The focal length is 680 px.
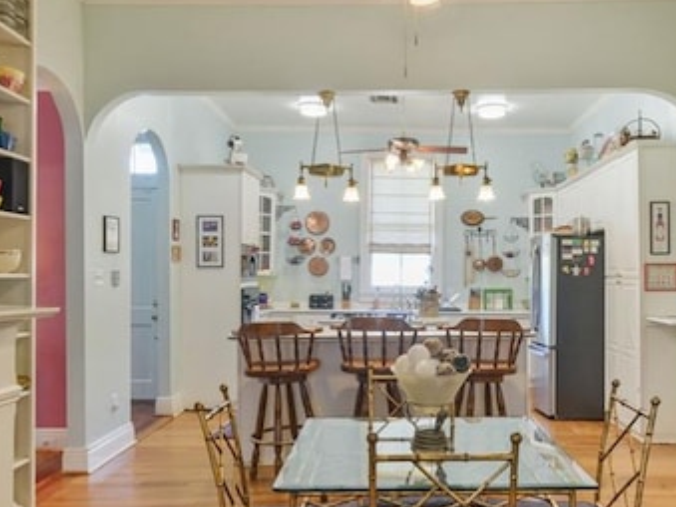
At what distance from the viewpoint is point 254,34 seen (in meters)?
4.70

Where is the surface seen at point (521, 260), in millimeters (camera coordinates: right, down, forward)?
(2283, 92, 8314)

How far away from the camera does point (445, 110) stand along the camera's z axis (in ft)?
25.0

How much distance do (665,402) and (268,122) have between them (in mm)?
5404

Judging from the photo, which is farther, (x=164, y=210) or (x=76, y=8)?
(x=164, y=210)

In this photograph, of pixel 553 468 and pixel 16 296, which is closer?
pixel 553 468

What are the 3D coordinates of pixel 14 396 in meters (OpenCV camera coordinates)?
(-1.35, 0.60, 2.91)

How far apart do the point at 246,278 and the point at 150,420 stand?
5.48 feet

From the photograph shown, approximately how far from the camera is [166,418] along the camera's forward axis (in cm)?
627

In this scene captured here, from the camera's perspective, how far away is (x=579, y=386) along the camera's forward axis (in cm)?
594

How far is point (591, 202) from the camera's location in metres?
6.39

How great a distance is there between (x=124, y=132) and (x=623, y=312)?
14.1 ft

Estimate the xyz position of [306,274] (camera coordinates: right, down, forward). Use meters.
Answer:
(-0.39, 0.27, 8.51)

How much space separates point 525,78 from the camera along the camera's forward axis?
179 inches

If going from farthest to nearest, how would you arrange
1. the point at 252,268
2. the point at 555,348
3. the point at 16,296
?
1. the point at 252,268
2. the point at 555,348
3. the point at 16,296

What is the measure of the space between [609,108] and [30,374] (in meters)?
5.90

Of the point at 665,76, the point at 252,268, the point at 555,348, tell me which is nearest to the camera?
the point at 665,76

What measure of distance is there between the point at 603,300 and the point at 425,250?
2900mm

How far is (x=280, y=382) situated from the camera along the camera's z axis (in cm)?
434

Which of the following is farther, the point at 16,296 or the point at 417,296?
the point at 417,296

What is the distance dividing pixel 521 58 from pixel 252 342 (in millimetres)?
2613

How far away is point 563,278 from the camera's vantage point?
599cm

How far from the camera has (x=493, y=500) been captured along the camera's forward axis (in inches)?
94.1
